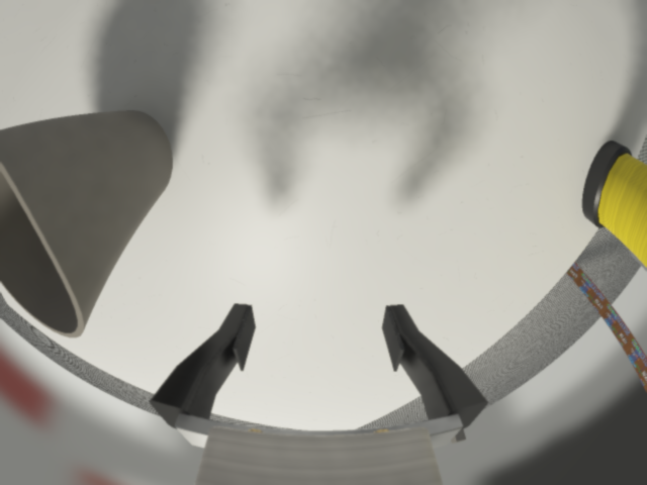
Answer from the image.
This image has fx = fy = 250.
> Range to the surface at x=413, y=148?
about 131 millimeters
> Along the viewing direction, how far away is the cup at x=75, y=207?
about 50 millimeters
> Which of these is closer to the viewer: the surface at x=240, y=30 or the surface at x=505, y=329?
the surface at x=240, y=30
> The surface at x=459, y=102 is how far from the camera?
about 115 millimeters
